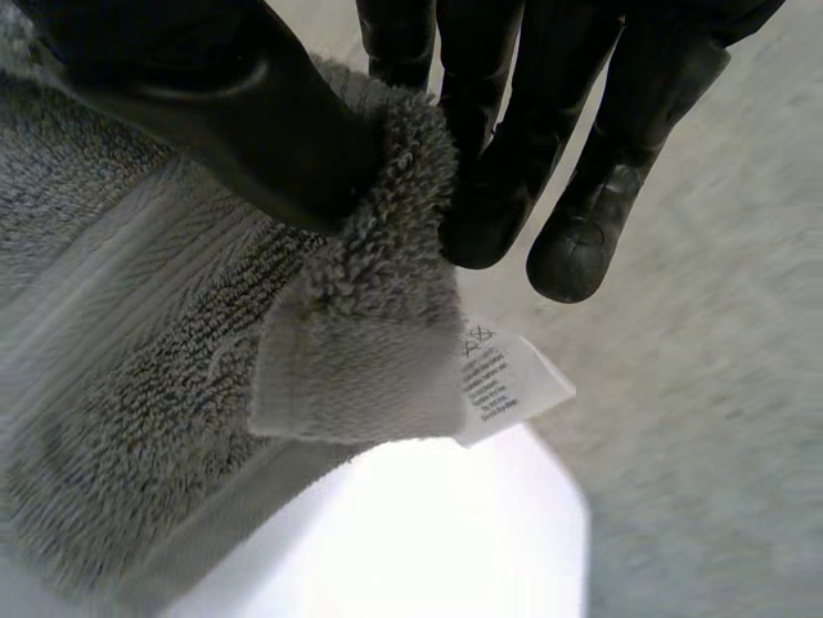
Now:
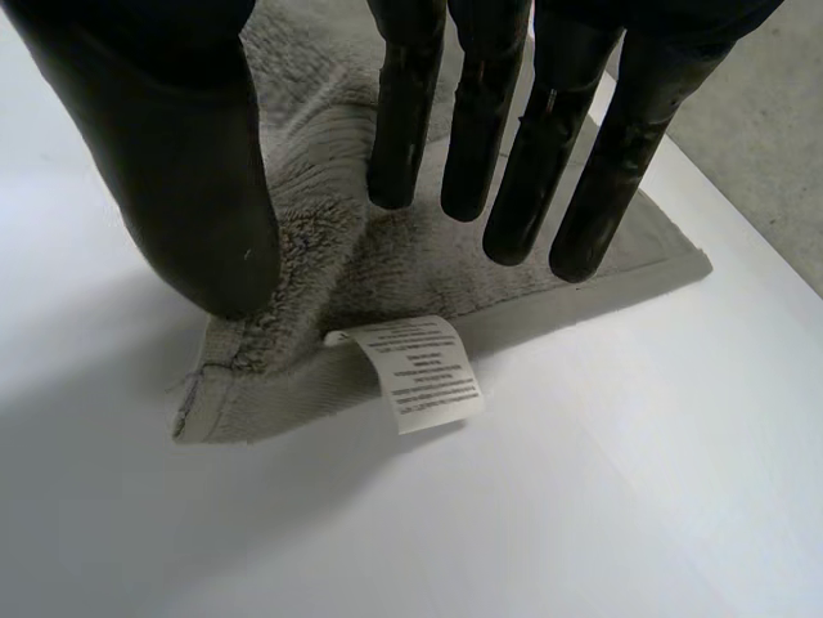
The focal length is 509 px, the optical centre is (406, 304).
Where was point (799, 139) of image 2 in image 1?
[489, 277]
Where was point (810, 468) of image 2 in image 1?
out of view
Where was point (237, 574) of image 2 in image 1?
out of view
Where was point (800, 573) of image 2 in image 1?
out of view
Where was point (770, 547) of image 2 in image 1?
out of view
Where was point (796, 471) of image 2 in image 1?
out of view
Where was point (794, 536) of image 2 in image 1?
out of view
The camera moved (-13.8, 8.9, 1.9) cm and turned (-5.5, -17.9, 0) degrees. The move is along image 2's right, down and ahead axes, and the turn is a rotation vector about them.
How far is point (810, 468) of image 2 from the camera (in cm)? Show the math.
Same point in image 1: out of view, so can't triangulate
Estimated depth ≈ 30.2 cm
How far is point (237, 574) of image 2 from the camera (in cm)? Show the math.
Same point in image 1: out of view, so can't triangulate
Estimated depth ≈ 13.4 cm
